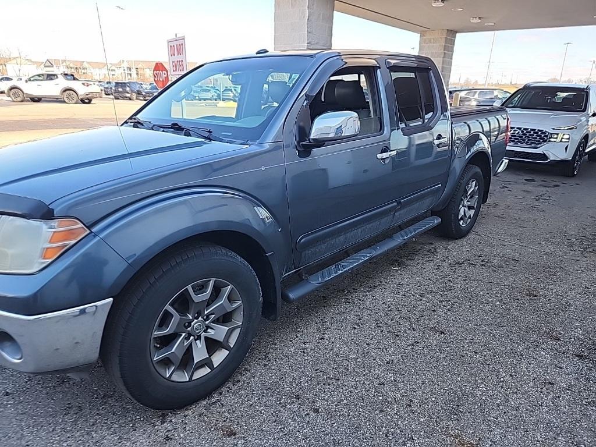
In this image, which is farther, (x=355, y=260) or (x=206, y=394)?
(x=355, y=260)

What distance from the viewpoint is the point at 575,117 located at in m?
8.41

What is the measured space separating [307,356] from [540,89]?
9387mm

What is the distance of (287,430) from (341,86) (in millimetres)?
2433

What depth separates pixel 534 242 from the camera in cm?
494

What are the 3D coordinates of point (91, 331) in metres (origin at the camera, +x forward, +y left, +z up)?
(1.85, 0.88, -0.46)

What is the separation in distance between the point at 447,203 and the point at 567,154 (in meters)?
5.27

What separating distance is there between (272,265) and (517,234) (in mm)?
3832

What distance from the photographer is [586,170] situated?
9688mm

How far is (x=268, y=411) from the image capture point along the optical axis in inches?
90.9

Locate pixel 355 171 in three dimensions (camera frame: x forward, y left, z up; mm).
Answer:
(3051, -404, 367)

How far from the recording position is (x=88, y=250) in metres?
1.78

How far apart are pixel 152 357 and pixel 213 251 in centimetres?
58

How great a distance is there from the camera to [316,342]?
294cm

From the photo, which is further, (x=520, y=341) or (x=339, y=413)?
(x=520, y=341)

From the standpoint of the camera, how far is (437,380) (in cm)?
256

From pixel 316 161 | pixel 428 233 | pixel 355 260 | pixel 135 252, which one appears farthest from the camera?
pixel 428 233

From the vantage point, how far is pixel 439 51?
15.3 metres

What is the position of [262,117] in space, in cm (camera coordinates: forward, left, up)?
(272, 22, 66)

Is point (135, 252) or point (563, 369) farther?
point (563, 369)

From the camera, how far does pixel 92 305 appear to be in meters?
1.81

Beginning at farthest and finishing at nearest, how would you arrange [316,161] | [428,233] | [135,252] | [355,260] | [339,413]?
[428,233], [355,260], [316,161], [339,413], [135,252]

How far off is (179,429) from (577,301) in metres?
3.24
